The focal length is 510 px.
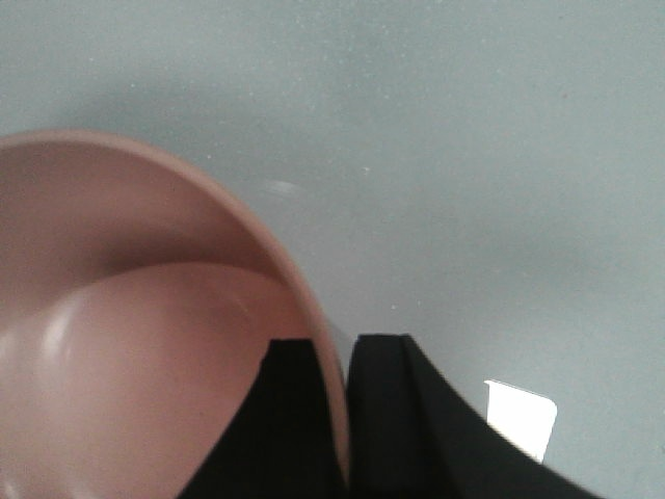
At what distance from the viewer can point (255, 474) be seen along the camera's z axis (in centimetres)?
7.1

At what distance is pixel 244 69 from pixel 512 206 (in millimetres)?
104

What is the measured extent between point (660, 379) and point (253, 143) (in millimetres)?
154

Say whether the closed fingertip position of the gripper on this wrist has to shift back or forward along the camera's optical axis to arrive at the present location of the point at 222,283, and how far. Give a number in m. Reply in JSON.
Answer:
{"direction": "forward", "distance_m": 0.031}

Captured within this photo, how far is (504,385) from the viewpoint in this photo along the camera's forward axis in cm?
16.9

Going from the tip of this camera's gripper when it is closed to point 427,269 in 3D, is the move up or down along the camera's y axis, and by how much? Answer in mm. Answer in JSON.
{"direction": "up", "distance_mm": 21}

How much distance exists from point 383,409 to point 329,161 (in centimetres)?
10.8

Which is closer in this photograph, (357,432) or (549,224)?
(357,432)

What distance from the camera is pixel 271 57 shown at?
0.182 metres

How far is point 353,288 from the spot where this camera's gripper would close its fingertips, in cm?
6.2

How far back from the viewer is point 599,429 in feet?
0.541

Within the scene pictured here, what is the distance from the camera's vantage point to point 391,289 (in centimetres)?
17.5

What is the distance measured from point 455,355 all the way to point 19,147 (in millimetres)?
138

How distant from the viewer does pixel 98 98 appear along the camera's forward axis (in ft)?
0.634

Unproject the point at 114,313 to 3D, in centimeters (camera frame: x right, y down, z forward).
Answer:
(-6.2, 2.2, 14.8)

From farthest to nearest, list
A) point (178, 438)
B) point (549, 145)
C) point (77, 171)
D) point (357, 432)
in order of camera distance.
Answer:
1. point (549, 145)
2. point (178, 438)
3. point (77, 171)
4. point (357, 432)

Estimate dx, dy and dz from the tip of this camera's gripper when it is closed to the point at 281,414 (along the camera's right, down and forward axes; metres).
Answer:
(-0.011, -0.003, -0.032)

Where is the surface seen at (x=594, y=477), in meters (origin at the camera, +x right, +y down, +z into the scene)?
(0.085, 0.077, 0.165)

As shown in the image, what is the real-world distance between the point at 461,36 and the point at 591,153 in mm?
57

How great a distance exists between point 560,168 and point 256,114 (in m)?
0.104

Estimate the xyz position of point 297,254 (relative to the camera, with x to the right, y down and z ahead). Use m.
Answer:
(-0.011, 0.006, 0.180)

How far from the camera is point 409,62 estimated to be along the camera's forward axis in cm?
17.4

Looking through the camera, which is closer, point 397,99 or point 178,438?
point 178,438

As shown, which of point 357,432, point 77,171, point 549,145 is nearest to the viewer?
point 357,432

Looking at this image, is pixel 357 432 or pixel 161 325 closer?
pixel 357 432

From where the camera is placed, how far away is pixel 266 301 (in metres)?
0.146

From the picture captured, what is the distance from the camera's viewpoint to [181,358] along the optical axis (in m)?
0.145
